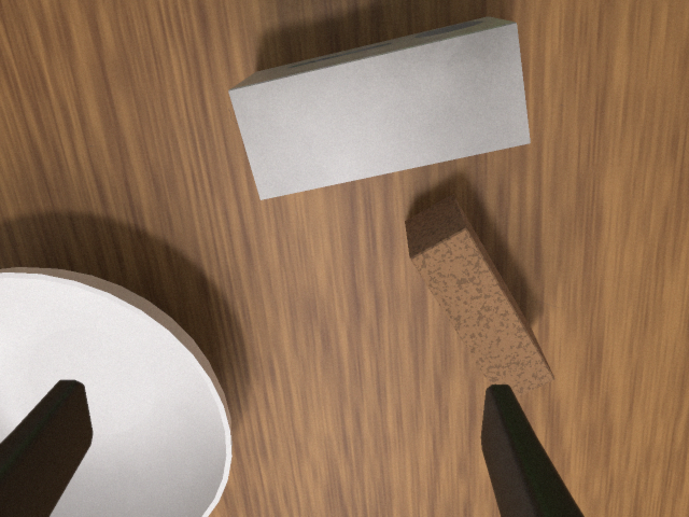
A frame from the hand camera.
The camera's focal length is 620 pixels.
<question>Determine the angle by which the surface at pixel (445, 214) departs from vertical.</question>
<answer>0°.</answer>
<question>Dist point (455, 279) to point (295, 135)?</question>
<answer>0.103 metres.</answer>
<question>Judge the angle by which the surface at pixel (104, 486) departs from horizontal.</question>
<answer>38°.</answer>
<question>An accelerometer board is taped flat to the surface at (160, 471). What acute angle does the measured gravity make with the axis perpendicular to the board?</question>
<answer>37°.</answer>
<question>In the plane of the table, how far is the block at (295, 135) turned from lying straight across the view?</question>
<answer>13°.</answer>
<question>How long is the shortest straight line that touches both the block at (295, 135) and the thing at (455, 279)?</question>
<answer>0.036 metres.</answer>
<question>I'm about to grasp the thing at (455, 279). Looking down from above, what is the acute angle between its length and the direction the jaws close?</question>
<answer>58°.</answer>
